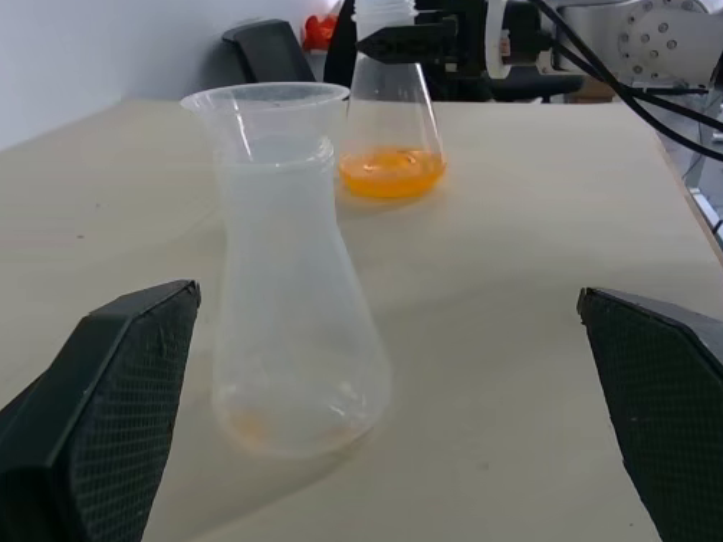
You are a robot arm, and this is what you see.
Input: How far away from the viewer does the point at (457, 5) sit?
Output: ~38.9 cm.
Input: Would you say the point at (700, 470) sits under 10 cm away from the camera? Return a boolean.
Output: True
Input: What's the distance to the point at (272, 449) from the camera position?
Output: ~26.4 cm.
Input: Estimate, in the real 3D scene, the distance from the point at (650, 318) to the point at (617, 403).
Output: ~1.7 cm.
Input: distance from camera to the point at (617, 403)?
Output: ~9.1 cm.
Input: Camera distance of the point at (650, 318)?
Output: ~8.1 cm.
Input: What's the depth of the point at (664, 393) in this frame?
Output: ~7.7 cm.
